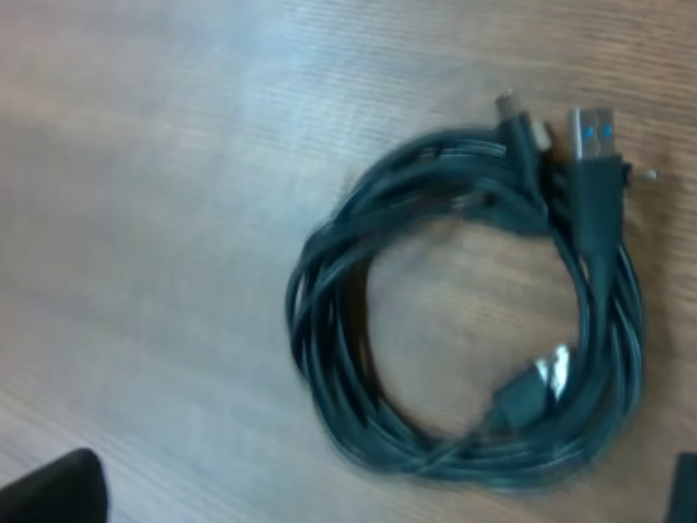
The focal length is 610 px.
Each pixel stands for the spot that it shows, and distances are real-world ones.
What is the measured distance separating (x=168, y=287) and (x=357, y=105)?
111mm

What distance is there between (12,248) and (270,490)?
172mm

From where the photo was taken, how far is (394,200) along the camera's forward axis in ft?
0.681

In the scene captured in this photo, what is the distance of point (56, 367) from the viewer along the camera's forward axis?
0.289 m

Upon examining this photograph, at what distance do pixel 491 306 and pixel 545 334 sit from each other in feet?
0.065

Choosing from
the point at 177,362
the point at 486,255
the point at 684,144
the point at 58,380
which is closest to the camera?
the point at 684,144

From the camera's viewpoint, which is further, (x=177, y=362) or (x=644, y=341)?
(x=177, y=362)

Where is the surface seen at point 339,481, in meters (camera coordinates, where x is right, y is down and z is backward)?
(-0.003, 0.082, -0.226)

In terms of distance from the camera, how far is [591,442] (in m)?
0.186

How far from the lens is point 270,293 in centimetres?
23.8

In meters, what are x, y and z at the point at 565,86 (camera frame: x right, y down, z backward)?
(0.070, -0.056, -0.189)

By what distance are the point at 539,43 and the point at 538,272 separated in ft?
0.246

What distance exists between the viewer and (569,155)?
0.189 m

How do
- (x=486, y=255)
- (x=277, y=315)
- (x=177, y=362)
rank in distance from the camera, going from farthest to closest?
(x=177, y=362), (x=277, y=315), (x=486, y=255)

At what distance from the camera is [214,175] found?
0.249m

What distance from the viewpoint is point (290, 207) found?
234 mm

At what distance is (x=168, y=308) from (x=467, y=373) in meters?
0.130

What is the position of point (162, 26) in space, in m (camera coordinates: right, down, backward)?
(-0.078, -0.099, -0.260)

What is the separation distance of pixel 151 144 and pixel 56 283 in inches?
3.23

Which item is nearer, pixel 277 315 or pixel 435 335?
pixel 435 335

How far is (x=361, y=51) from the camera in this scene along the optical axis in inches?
8.68

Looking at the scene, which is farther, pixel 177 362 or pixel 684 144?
pixel 177 362

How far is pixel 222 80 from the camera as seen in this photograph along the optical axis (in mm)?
247
